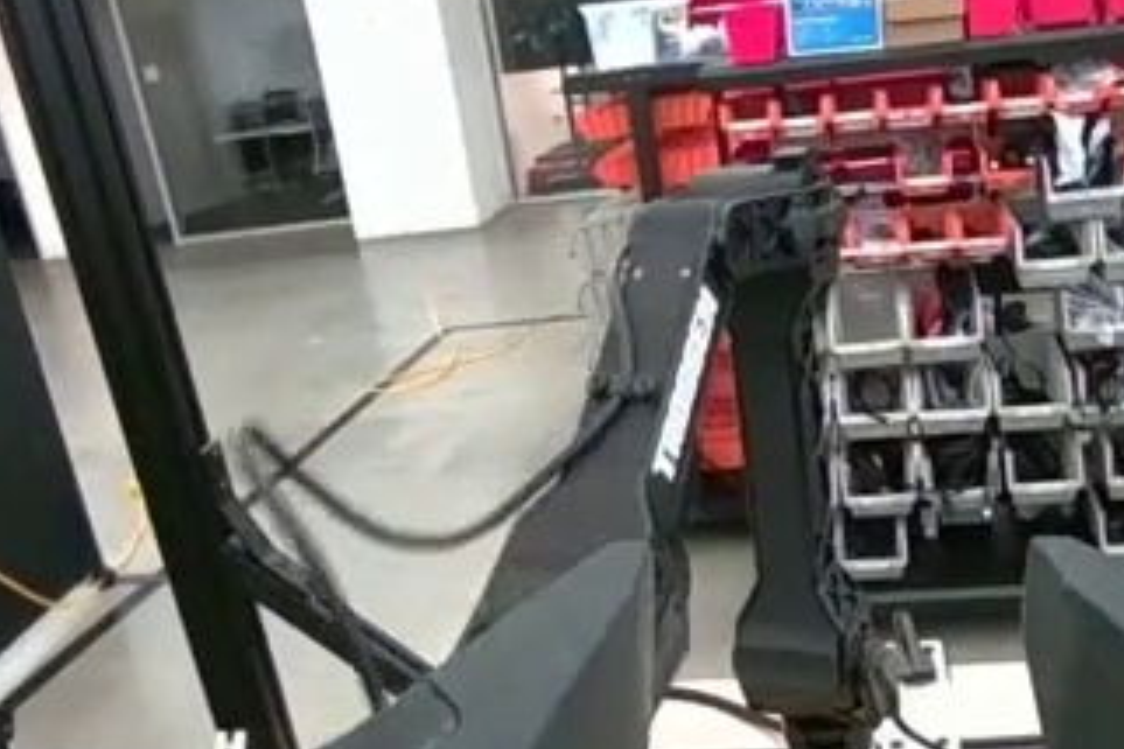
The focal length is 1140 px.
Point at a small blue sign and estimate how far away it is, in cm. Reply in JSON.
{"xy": [824, 8], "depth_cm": 218.6}
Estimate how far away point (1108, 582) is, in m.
0.091
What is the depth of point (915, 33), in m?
2.193
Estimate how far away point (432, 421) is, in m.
4.109
